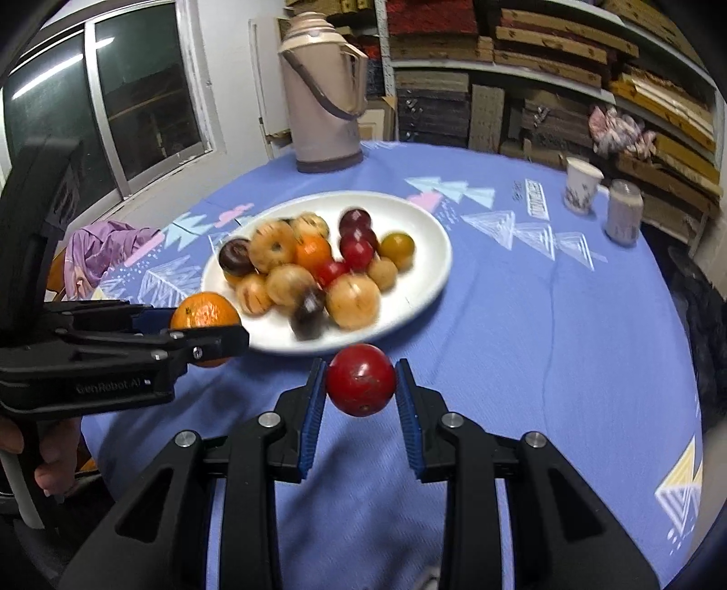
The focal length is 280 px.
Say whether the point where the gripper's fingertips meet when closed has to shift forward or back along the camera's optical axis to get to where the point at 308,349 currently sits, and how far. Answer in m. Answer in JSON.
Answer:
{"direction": "forward", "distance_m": 0.054}

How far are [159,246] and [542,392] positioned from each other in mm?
582

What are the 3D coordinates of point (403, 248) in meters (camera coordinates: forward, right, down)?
(0.254, 0.041, -0.047)

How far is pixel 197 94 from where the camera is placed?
0.993m

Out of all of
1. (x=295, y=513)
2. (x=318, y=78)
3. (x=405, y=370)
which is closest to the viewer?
(x=405, y=370)

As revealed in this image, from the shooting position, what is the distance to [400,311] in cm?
23.0

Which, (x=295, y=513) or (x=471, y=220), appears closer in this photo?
(x=295, y=513)

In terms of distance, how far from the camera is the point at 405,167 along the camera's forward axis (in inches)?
20.42

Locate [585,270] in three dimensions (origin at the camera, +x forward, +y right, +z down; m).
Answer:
(0.257, 0.278, -0.035)

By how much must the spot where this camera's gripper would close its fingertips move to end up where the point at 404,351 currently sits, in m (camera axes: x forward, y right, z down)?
(0.088, 0.035, 0.005)

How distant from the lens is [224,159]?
49.96 inches

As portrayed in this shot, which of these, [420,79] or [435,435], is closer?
[435,435]

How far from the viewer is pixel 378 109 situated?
1.198 metres

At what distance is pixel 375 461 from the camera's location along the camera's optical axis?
15.6cm

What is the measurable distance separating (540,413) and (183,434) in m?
0.211

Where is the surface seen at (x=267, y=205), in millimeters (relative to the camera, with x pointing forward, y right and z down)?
(453, -161, -163)

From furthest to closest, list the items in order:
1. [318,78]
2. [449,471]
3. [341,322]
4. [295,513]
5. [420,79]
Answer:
[420,79], [318,78], [341,322], [295,513], [449,471]

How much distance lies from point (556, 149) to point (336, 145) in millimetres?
1126

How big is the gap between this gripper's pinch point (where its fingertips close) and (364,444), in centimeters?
6.9

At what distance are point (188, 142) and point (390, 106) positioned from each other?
1.107 metres

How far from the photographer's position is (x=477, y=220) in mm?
352

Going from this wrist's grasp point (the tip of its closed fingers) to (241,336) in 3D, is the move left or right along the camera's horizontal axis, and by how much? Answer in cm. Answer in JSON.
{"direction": "left", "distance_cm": 6.7}

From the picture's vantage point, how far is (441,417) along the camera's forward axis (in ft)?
0.251

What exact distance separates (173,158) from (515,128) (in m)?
1.992

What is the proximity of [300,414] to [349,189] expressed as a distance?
0.441 metres

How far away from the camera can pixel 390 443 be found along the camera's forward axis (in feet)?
0.537
